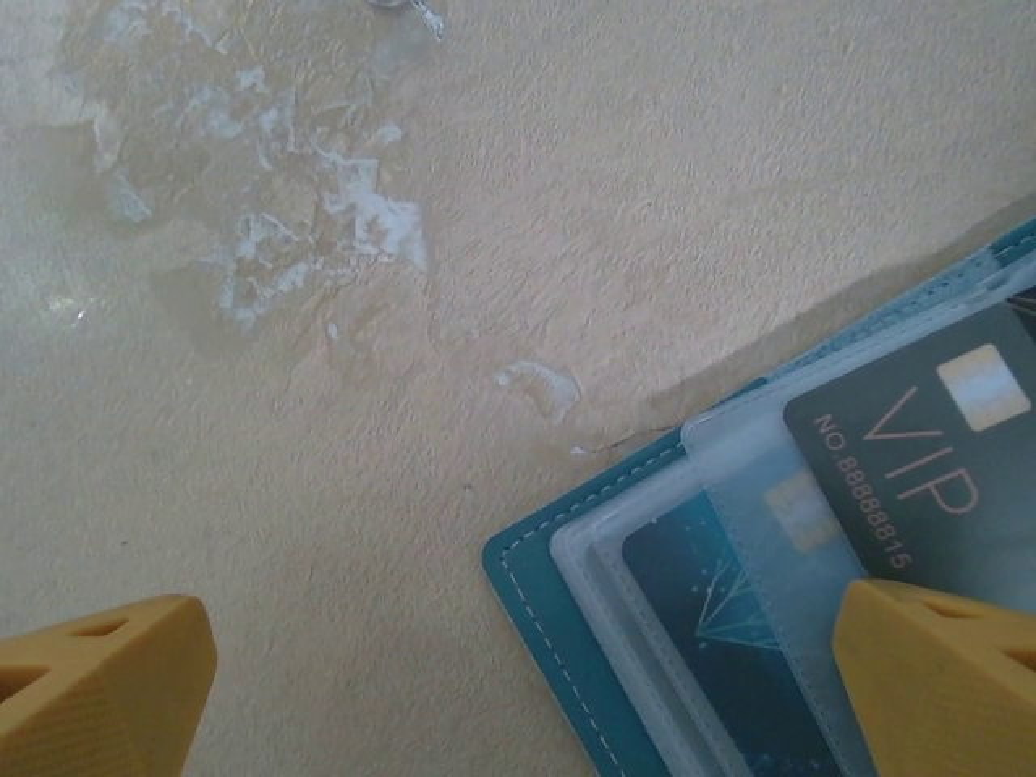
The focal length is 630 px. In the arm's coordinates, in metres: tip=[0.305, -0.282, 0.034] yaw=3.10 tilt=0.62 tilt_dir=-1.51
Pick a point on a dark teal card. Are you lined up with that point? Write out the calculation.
Dark teal card: at (713, 591)
Spot straight below the gripper: (521, 599)
Error right in the picture: about 0.030 m
Error up in the picture: about 0.003 m
Picture right, in the arm's axes = (cos(yaw), sin(yaw)) = (cos(3.10), sin(3.10)) = (-0.999, 0.042)
Picture up, in the arm's axes = (-sin(yaw), cos(yaw)) = (-0.042, -0.999)
Move = error right * picture right + error up * picture up = 0.030 * (-0.999, 0.042) + 0.003 * (-0.042, -0.999) = (-0.030, -0.002) m
Target = tip + move = (0.305, -0.282) + (-0.030, -0.002) = (0.275, -0.284) m
Distance to move = sqrt((-0.030)^2 + (-0.002)^2) = 0.030 m
Lined up (within 0.02 m)? 0.030 >= 0.02, so no
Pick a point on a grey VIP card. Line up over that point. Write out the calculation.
Grey VIP card: at (931, 470)
Spot straight below the gripper: (521, 599)
Error right in the picture: about 0.062 m
Error up in the picture: about 0.023 m
Picture right, in the arm's axes = (cos(yaw), sin(yaw)) = (cos(3.10), sin(3.10)) = (-0.999, 0.042)
Picture up, in the arm's axes = (-sin(yaw), cos(yaw)) = (-0.042, -0.999)
Move = error right * picture right + error up * picture up = 0.062 * (-0.999, 0.042) + 0.023 * (-0.042, -0.999) = (-0.063, -0.020) m
Target = tip + move = (0.305, -0.282) + (-0.063, -0.020) = (0.242, -0.302) m
Distance to move = sqrt((-0.063)^2 + (-0.020)^2) = 0.066 m
Already lined up (within 0.02 m)? 0.066 >= 0.02, so no
